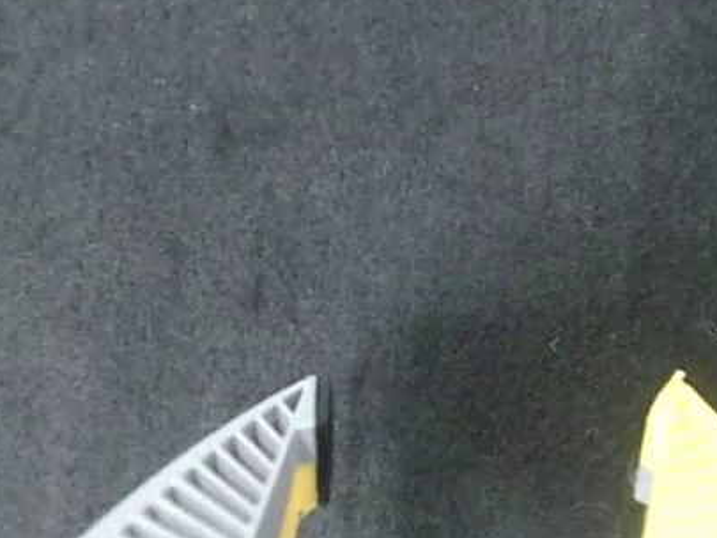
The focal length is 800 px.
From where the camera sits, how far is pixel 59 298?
0.502 feet

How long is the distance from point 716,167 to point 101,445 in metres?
0.124

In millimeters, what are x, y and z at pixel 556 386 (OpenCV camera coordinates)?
(36, 21, 146)

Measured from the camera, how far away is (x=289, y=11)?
0.495 ft

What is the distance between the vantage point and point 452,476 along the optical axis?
5.80 inches

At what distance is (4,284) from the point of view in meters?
0.154

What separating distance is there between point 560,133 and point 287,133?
0.165 feet

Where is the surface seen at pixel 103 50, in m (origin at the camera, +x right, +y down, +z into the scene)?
(-0.048, -0.041, 0.153)

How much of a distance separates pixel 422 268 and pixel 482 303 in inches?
0.50

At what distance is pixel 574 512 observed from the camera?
0.146 metres

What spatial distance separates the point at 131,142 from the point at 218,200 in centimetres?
2.0

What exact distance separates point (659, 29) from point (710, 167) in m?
0.027

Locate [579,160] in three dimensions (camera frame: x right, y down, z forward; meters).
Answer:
(0.040, -0.020, 0.147)

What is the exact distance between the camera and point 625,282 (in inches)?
5.74

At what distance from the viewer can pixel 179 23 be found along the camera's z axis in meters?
0.152

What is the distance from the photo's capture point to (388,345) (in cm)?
14.9

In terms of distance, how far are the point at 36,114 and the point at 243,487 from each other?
8.9cm

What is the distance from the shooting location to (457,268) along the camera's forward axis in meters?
0.148
